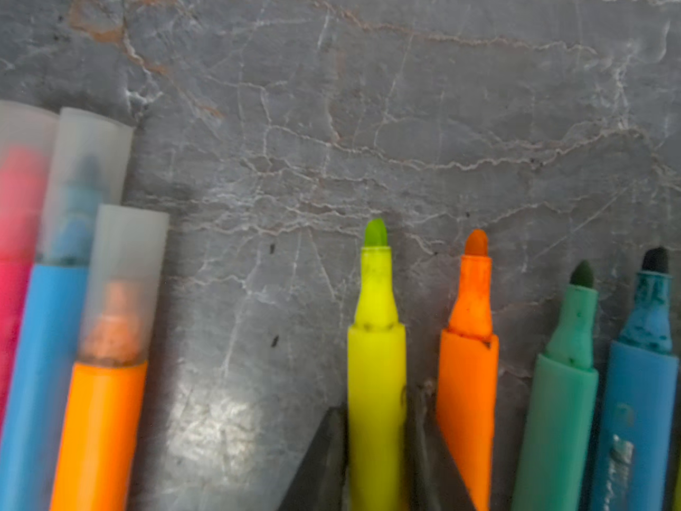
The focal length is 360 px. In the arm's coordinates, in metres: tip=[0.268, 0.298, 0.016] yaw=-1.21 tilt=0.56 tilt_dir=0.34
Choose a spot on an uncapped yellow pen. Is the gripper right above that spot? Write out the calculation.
Uncapped yellow pen: pixel (375, 337)
Spot straight below the gripper: (372, 429)
Error right in the image ≈ 0.001 m
Error up in the image ≈ 0.024 m
Image right, in the arm's axes = (cos(yaw), sin(yaw)) = (cos(-1.21), sin(-1.21)) = (0.353, -0.936)
Image up, in the arm's axes = (-sin(yaw), cos(yaw)) = (0.936, 0.353)
Move = error right × image right + error up × image up = 0.001 × (0.353, -0.936) + 0.024 × (0.936, 0.353) = (0.023, 0.008) m
Goal = tip + move = (0.268, 0.298) + (0.023, 0.008) = (0.291, 0.306) m
Length of the move = √(0.023² + 0.008²) = 0.024 m
Lined up (within 0.02 m)? 0.024 ≥ 0.02, so no
